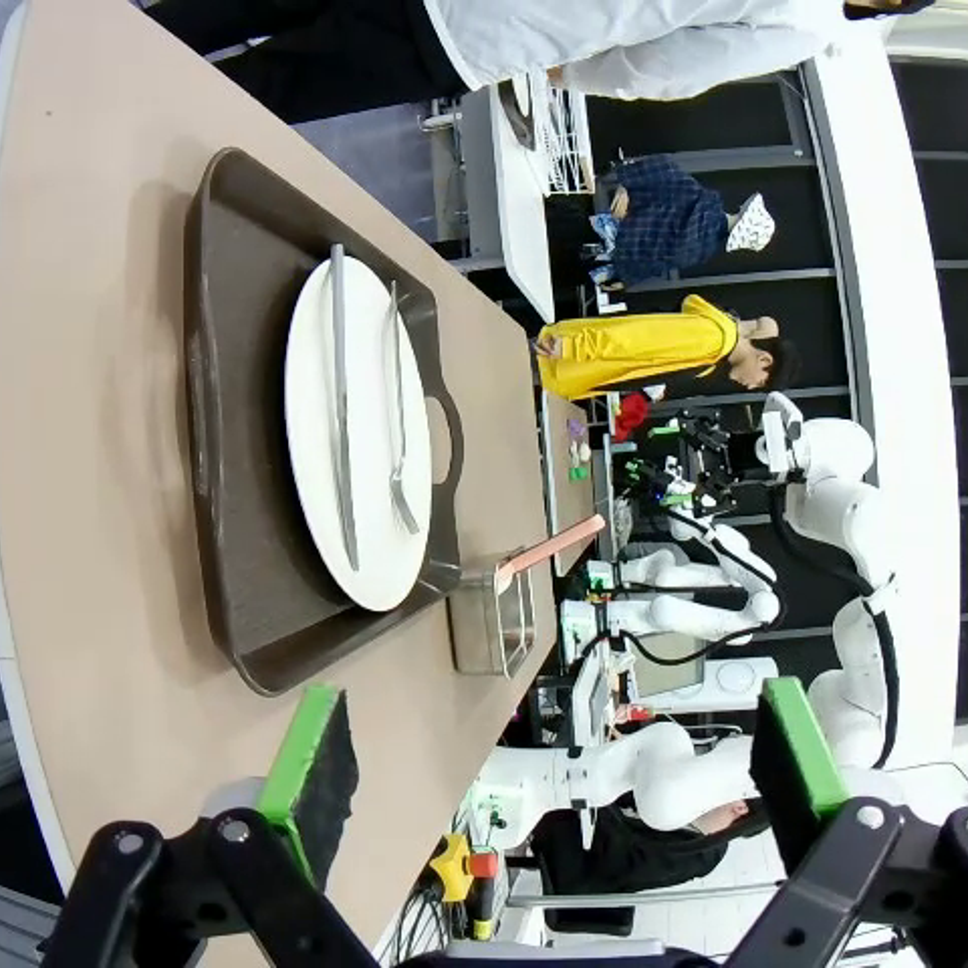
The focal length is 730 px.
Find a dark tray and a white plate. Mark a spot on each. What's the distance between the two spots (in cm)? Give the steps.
Dark tray: pixel (247, 585), depth: about 37.5 cm
White plate: pixel (370, 432), depth: about 54.1 cm
Gap in the image plane: about 10.1 cm
Depth gap = 54.1 - 37.5 = 16.6 cm
Total distance = sqrt(gap in the image plane^2 + depth gap^2) = sqrt(10.1^2 + 16.6^2) = 19.4 cm
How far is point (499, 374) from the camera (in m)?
1.07
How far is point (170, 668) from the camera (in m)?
0.30
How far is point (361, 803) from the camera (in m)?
0.48
